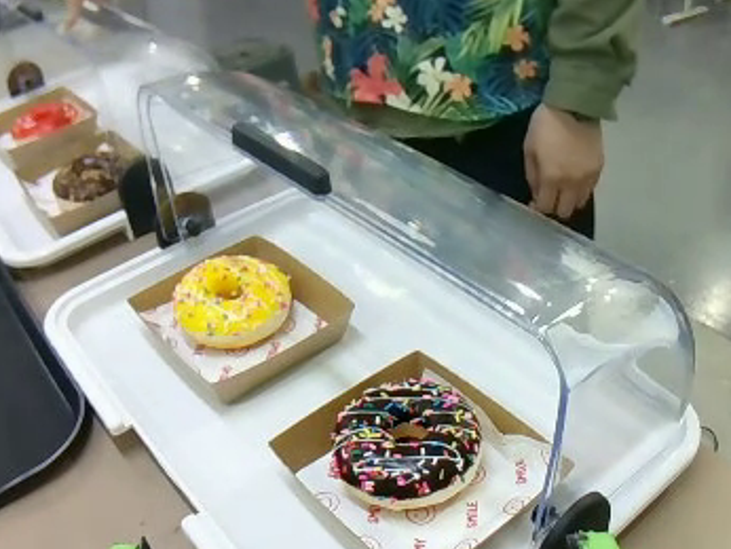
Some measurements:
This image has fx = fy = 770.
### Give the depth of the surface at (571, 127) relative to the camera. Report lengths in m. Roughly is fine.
0.70 metres

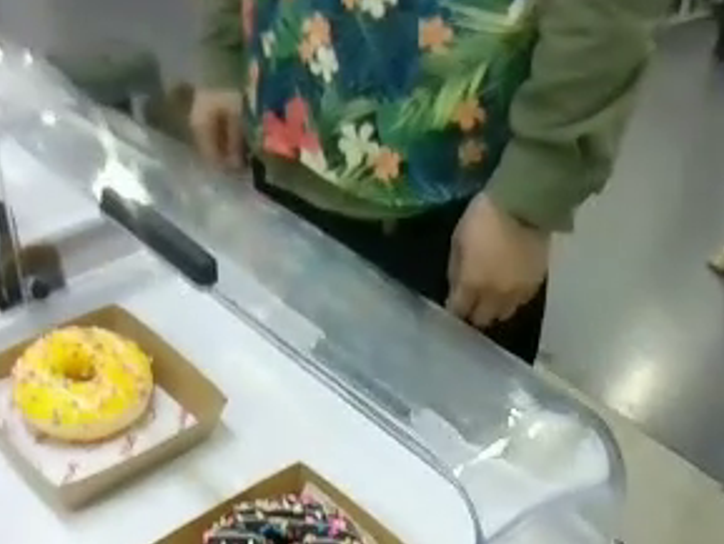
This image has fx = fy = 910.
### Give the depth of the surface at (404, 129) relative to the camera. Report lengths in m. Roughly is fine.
0.79 metres

